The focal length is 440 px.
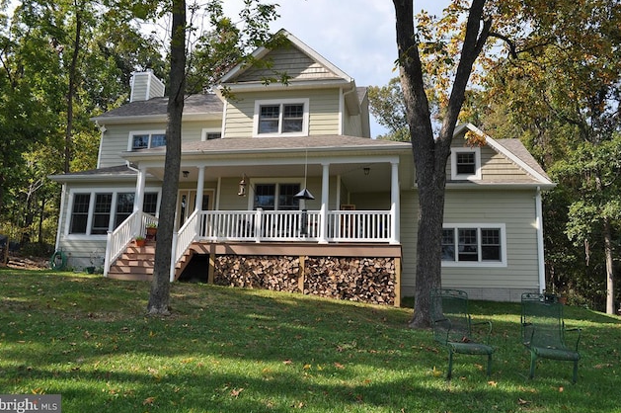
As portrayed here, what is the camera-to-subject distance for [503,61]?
1170cm

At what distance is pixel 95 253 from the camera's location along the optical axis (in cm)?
1530

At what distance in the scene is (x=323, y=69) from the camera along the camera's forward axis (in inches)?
558

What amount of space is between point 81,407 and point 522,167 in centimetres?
1396

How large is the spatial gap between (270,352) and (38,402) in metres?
2.58

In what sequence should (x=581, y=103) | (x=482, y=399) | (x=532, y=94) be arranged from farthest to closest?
(x=581, y=103), (x=532, y=94), (x=482, y=399)

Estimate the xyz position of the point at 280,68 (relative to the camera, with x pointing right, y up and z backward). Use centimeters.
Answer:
(-98, 457, -1446)

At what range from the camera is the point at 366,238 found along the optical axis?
1146 centimetres

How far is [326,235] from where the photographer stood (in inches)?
457

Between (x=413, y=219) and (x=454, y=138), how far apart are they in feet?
10.2

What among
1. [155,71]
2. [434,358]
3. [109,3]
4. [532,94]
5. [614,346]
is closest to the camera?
[434,358]

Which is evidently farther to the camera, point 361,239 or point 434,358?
point 361,239

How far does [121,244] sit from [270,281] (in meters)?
4.40

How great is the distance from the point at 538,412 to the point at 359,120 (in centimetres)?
1535

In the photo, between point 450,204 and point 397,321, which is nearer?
point 397,321

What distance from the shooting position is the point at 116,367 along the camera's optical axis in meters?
4.62

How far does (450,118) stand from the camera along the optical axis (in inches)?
332

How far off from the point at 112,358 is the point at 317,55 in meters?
11.5

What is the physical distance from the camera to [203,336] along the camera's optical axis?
20.3 ft

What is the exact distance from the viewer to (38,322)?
647cm

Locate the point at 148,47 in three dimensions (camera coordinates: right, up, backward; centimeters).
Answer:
(-322, 315, -865)

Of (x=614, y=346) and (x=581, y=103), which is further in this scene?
(x=581, y=103)

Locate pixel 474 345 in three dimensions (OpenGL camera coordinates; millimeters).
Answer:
(1793, -1518, -4774)
